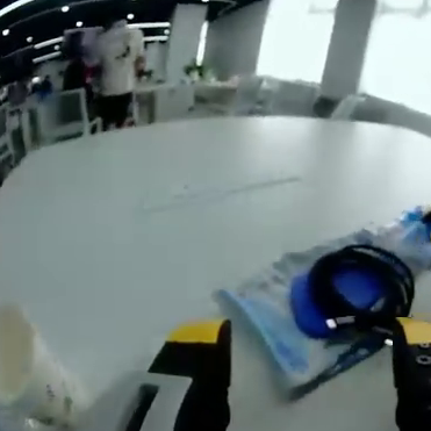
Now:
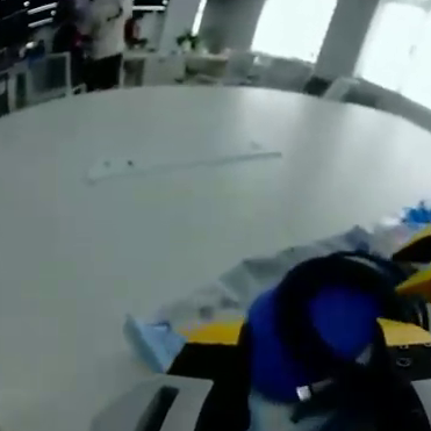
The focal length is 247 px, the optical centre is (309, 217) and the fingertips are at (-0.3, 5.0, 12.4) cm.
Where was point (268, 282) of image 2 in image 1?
[302, 267]
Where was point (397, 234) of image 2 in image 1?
[397, 232]
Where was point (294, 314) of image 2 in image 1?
[321, 282]
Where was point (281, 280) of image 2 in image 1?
[311, 266]
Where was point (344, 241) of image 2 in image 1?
[354, 239]
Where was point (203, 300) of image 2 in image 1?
[262, 278]
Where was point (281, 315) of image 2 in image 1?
[313, 283]
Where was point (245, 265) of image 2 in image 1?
[287, 256]
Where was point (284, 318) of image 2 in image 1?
[315, 285]
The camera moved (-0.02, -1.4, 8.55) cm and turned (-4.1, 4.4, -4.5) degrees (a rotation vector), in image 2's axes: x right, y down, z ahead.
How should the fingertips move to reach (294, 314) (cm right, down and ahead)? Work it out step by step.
Same point in image 1: (321, 282)
Lens distortion: small
With the camera's turn undone = (321, 282) rotated by (4.1, -4.4, 4.5) degrees = (298, 263)
Disparity in y = 263 - 314 = -51 px
Pixels from centre = 263 - 217 = 46 px
Depth = (focal length · move down - pixels from centre · move ahead) / disparity = (247 · (-1.4) - 46 · 8.55) / (-51) = (-345.8 - 393.3) / (-51) = -739.1 / (-51) = 14.5 cm
Right of the camera ≈ -0.9 cm
Down from the camera ≈ 6.0 cm
Offset = (right, down, depth) - fingertips = (-0.9, 6.0, 14.5) - (-0.3, 5.0, 12.4) = (-0.6, 1.0, 2.1) cm
Between the fingers? no
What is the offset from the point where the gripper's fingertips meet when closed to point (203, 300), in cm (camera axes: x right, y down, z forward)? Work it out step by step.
Same point in image 1: (262, 278)
Lens distortion: too large to triangulate
Estimated depth ≈ 13.4 cm
Right of the camera ≈ -6.4 cm
Down from the camera ≈ 5.0 cm
Offset = (right, down, depth) - fingertips = (-6.4, 5.0, 13.4) - (-0.3, 5.0, 12.4) = (-6.1, 0.0, 1.0) cm
Between the fingers? no
